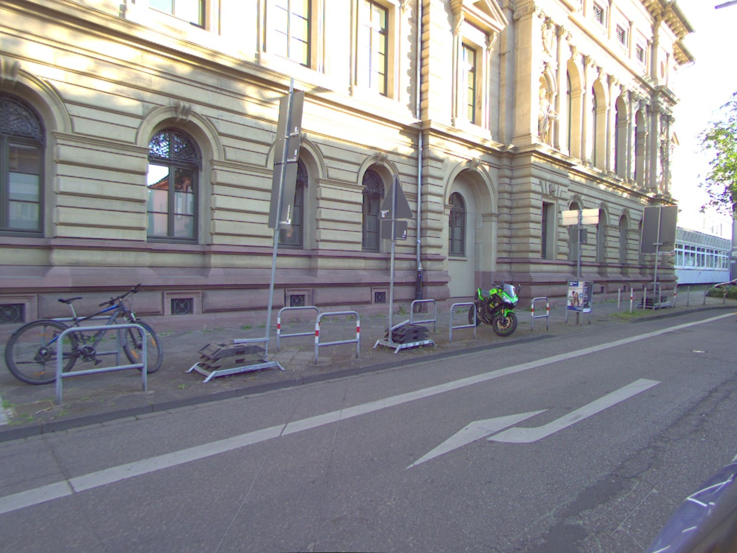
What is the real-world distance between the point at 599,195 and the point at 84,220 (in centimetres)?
2169

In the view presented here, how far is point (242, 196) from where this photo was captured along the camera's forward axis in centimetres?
1033

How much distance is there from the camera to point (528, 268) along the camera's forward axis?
17.4 meters

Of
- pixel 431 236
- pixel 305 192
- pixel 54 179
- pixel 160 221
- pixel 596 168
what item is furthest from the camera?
pixel 596 168

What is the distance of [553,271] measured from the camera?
18213mm

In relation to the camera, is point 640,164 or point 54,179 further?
point 640,164

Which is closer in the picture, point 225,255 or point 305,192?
point 225,255

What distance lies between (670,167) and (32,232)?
33.8 m

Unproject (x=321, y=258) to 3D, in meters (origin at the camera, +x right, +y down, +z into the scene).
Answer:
(-1.25, -0.45, 11.95)

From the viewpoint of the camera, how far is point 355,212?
12796 mm

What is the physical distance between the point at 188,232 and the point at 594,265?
18789 millimetres

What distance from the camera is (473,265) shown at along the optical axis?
1759 cm

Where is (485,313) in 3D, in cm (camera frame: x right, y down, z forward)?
(281, 86, 1131)

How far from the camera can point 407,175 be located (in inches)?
566

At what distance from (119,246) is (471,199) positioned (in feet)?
41.2

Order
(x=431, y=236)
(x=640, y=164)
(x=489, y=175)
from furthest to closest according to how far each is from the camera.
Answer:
(x=640, y=164) > (x=489, y=175) > (x=431, y=236)

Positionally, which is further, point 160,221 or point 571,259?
point 571,259

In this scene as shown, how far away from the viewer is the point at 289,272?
11.6 m

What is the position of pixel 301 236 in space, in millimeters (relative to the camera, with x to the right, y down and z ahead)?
(-1833, -1059, 12296)

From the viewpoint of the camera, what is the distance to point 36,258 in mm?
7824

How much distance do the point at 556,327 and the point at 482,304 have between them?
7.94 ft

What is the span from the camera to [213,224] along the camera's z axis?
9877 millimetres

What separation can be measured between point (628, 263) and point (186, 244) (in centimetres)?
2393
